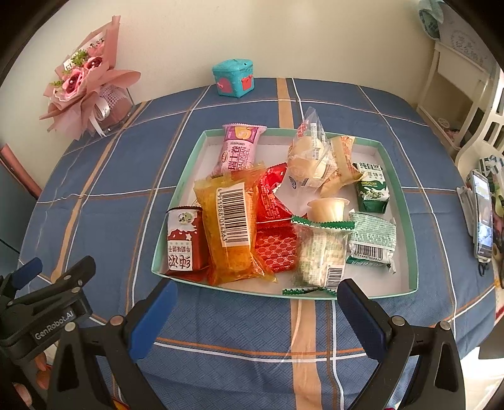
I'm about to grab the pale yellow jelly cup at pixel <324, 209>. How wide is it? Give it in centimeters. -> The width of the pale yellow jelly cup at pixel <324, 209> is 2.5 centimeters.
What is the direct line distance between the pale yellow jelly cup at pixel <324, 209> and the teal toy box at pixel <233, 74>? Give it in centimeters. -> distance from the pale yellow jelly cup at pixel <324, 209> to the teal toy box at pixel <233, 74> is roughly 36.3 centimeters
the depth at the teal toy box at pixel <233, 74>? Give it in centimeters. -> The teal toy box at pixel <233, 74> has a depth from the camera of 33.4 centimeters.
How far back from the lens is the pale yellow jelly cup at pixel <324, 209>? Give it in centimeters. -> In camera coordinates, the pale yellow jelly cup at pixel <324, 209> has a depth of 19.3 centimeters.
